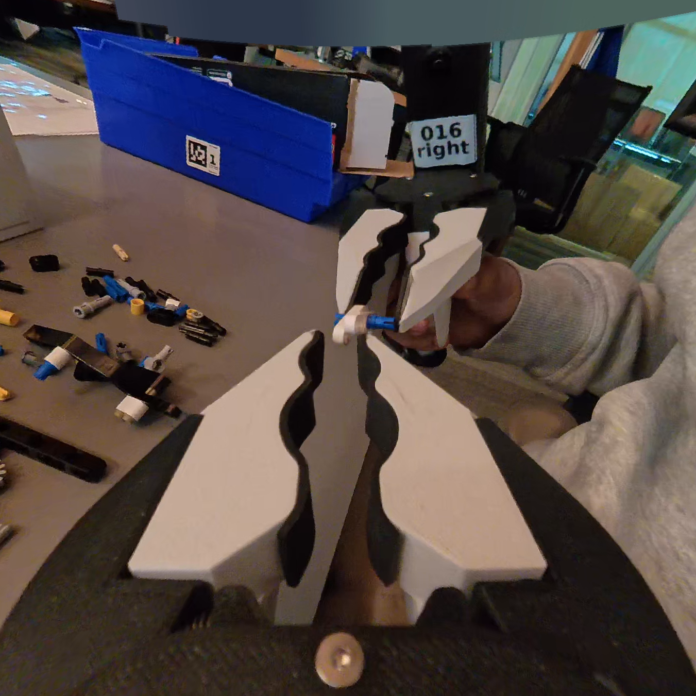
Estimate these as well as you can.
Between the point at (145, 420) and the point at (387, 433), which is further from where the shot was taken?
The point at (145, 420).
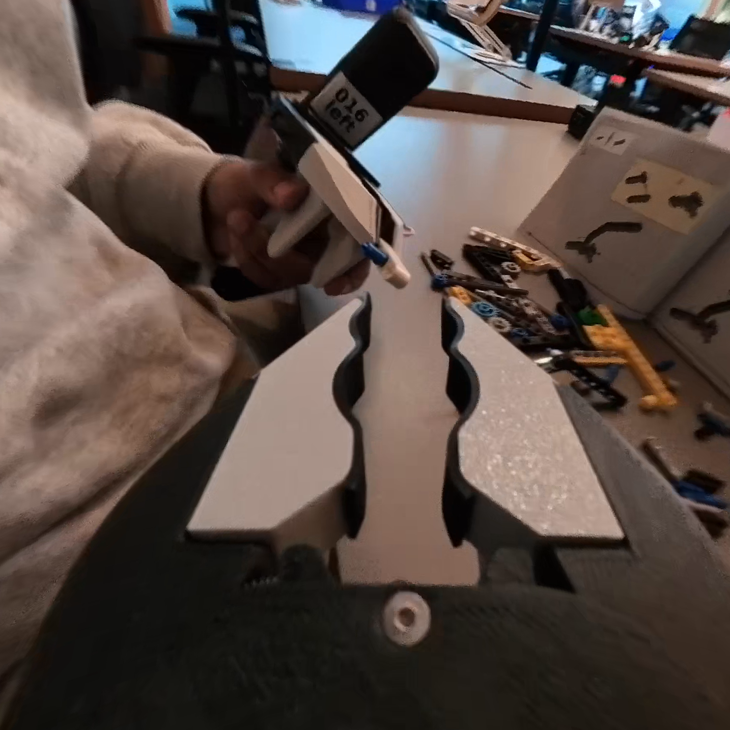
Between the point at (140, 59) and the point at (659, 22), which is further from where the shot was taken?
The point at (659, 22).
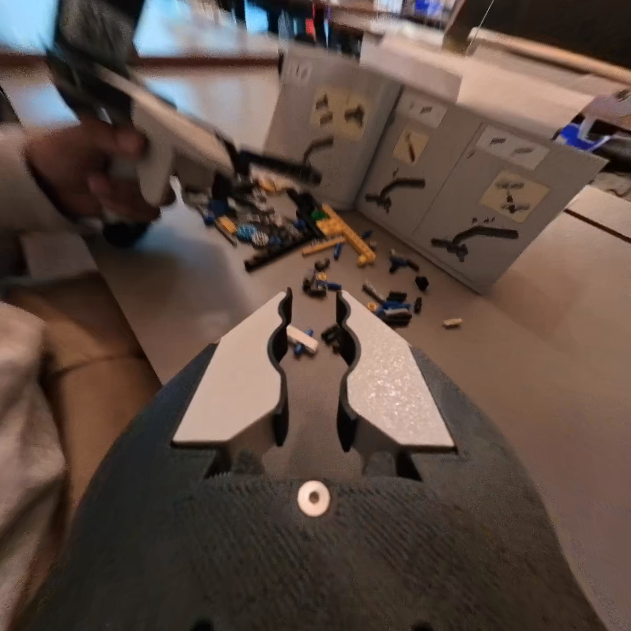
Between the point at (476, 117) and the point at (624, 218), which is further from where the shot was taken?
The point at (624, 218).
